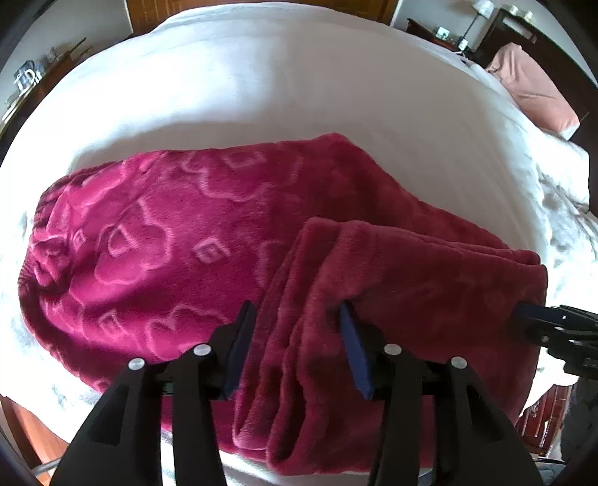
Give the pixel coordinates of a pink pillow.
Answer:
(530,89)

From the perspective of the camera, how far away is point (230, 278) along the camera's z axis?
14.8 cm

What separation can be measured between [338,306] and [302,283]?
2.4 cm

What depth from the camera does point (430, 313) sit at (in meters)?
0.138

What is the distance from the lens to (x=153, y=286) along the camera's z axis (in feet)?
0.478

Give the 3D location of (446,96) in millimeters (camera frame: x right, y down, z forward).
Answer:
(278, -287, 298)

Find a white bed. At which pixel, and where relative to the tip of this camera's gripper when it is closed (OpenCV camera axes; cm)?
[261,82], offset (-5.1, -26.0, 12.1)

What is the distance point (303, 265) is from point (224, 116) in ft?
0.712

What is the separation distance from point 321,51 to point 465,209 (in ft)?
1.112

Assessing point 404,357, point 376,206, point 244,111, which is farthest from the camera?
point 244,111

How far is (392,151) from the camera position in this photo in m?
0.250

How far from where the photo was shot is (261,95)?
0.246 m

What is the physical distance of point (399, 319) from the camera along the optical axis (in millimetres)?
135

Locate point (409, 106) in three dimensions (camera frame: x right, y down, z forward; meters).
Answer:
(0.166, -0.214, 0.270)

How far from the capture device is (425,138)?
26.3cm

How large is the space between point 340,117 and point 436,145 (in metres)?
0.148

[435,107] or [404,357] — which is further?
[435,107]

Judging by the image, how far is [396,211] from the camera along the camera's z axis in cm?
16.7

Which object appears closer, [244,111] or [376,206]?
[376,206]
